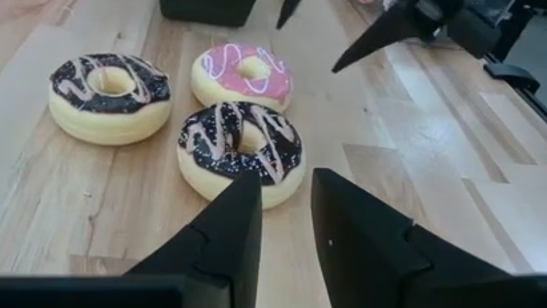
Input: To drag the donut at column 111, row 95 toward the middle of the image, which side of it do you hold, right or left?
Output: right
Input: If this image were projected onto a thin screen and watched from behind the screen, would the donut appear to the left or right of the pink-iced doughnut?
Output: right
